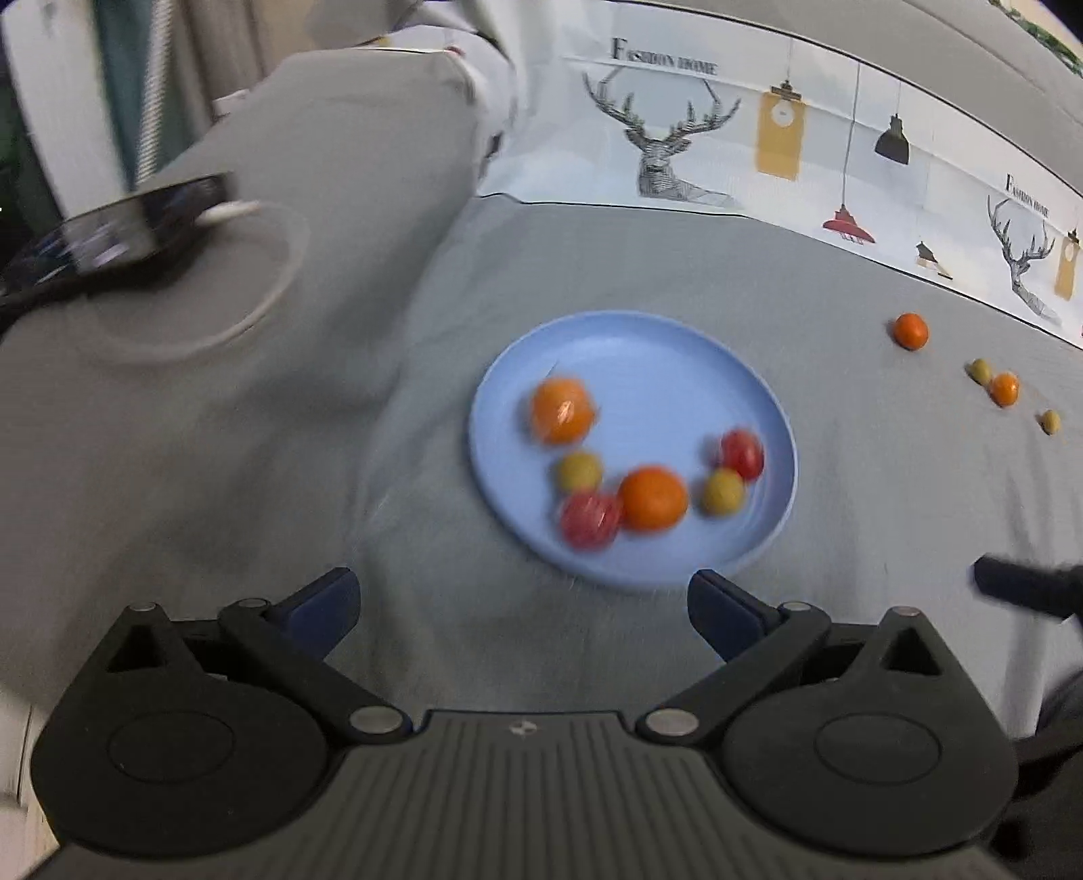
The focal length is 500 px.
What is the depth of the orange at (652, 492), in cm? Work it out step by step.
Real size: about 3.5 cm
Edge pixels: (647, 466), (659, 530)
Apparent size = sqrt((659 - 647)^2 + (530 - 466)^2) = 65 px
Distance = focal length * real size / apparent size = 500 * 3.5 / 65 = 26.9 cm
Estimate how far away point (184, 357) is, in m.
0.147
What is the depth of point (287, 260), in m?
0.178
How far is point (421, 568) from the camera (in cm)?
25.5
